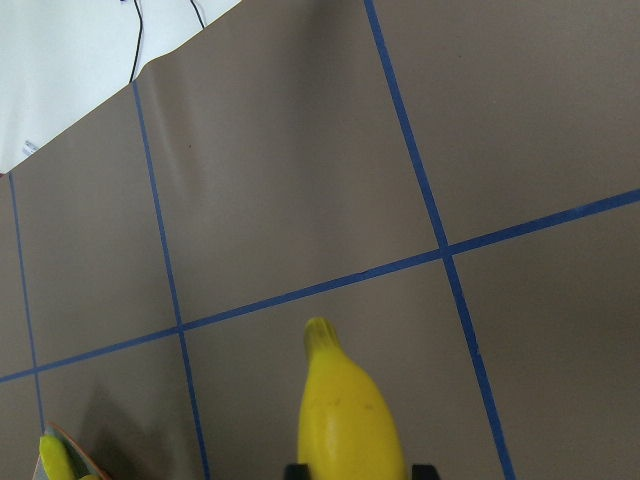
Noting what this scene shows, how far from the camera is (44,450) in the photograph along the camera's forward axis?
0.708m

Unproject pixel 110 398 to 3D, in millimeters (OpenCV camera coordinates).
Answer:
(-341, 260, 748)

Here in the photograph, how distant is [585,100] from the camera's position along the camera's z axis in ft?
1.350

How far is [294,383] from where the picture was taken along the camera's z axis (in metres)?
0.565

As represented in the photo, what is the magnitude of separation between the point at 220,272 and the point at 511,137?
1.308 feet

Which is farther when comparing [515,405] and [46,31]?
[46,31]

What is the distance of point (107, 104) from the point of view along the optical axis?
0.770m

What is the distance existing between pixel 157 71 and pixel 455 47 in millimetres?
456

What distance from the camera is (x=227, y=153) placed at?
0.629 m

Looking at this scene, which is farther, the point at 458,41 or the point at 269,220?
the point at 269,220

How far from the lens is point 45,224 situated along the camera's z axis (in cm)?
86.0

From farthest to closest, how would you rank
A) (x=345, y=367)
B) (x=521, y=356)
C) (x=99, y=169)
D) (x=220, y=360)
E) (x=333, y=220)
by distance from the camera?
1. (x=99, y=169)
2. (x=220, y=360)
3. (x=333, y=220)
4. (x=521, y=356)
5. (x=345, y=367)

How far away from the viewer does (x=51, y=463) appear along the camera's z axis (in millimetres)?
704

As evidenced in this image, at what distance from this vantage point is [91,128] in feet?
2.597

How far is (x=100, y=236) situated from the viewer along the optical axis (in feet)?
2.531

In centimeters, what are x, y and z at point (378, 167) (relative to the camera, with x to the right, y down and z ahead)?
(6.5, -7.9, 51.4)

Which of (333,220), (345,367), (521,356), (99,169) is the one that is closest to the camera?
(345,367)

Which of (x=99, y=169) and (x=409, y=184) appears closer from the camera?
(x=409, y=184)

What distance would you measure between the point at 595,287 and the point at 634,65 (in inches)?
7.63

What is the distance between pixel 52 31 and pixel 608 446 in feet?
4.178

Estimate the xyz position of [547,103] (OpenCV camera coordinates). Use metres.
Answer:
(0.211, -0.125, 0.427)

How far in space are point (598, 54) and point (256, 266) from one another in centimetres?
43.0

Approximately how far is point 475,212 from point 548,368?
0.522 ft
